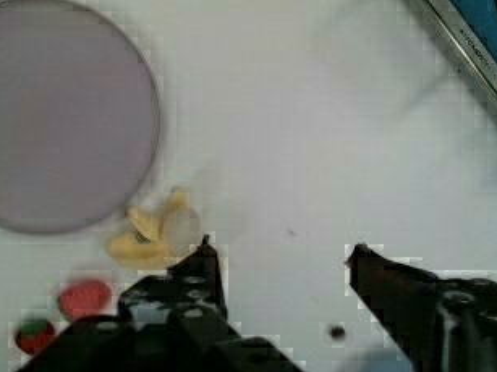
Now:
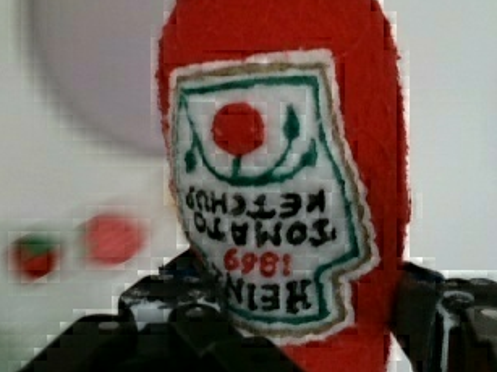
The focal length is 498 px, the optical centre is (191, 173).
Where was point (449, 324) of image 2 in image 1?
on the gripper
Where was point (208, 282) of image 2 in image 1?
on the gripper
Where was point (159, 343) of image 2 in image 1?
on the gripper
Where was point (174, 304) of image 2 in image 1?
on the gripper
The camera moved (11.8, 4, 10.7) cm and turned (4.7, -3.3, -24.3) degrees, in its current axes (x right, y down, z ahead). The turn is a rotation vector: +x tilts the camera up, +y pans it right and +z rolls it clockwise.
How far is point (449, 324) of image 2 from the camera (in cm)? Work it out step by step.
Match in image 1: it moves with the camera, so can't triangulate
Depth by eye: about 11.7 cm
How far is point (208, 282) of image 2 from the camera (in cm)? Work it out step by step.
Match in image 1: it moves with the camera, so can't triangulate
Depth by eye: about 12.9 cm
